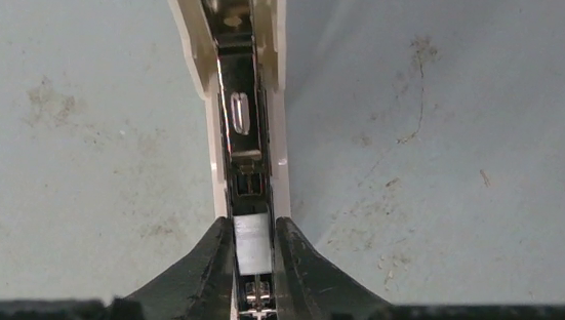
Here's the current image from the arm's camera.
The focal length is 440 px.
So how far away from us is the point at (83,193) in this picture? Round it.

18 cm or so.

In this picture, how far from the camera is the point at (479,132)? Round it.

18 cm from the camera.

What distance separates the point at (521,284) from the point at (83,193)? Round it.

It comes to 18 cm.

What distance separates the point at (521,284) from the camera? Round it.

I'd estimate 19 cm.

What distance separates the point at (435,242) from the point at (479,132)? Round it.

~5 cm

